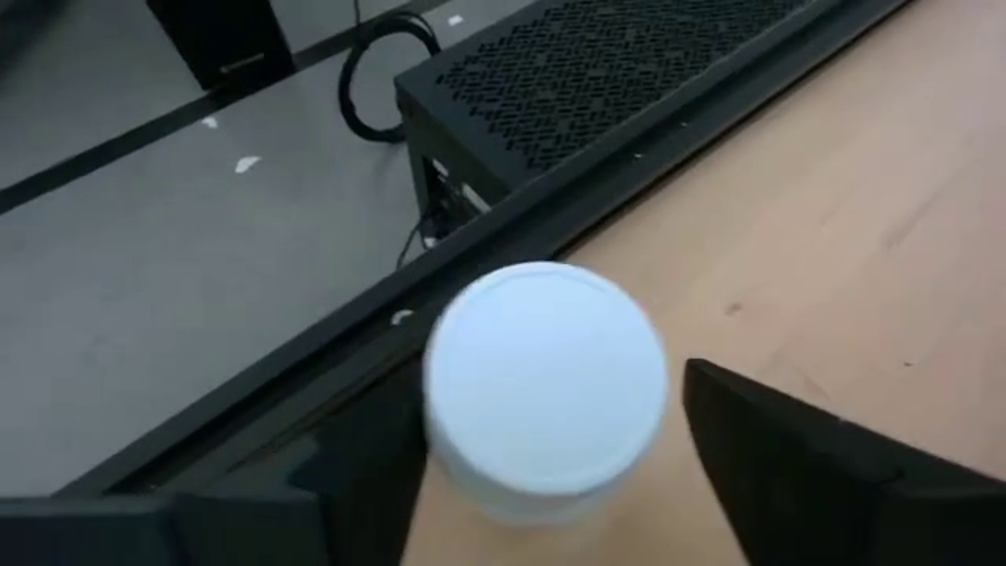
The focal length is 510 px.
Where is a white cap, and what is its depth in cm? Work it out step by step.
Location: (547, 387)
Endpoints: (456, 484), (622, 290)
Apparent span = sqrt((622 - 456)^2 + (484 - 290)^2) = 255 px
Physical span ≈ 4.0 cm
Depth = focal length * physical span / apparent span = 510 * 4.0 / 255 = 8.0 cm
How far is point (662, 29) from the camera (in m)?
0.615
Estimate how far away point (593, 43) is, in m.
0.603
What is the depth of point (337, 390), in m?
0.122
